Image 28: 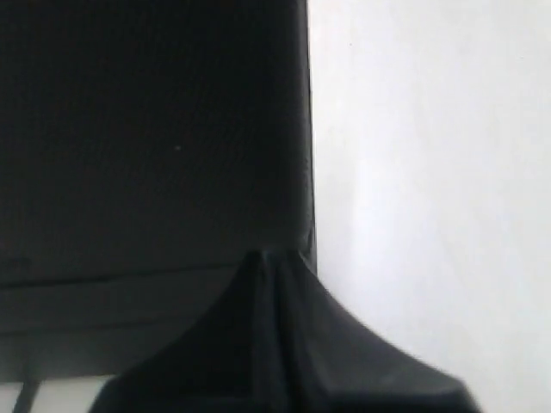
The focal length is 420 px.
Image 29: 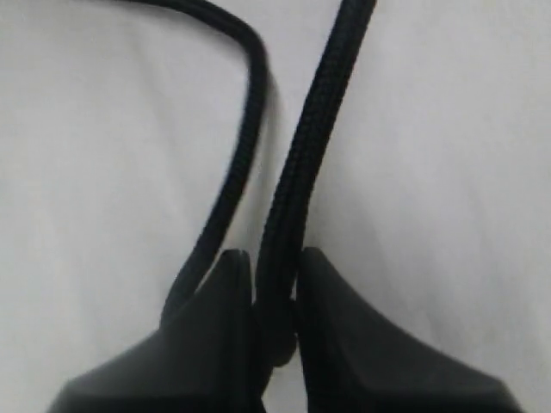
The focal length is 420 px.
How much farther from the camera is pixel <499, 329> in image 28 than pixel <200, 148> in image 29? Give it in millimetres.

56 millimetres.

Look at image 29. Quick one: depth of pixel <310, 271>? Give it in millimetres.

99 millimetres.

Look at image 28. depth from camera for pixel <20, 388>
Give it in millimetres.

230 millimetres.

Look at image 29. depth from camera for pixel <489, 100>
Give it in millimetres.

157 millimetres.

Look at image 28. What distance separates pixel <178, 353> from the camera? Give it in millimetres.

66 millimetres.

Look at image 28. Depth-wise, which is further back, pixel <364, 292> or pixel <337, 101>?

Pixel <337, 101>.

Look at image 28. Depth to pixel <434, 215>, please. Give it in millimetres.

266 millimetres.

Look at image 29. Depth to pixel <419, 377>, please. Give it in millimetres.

56 millimetres.

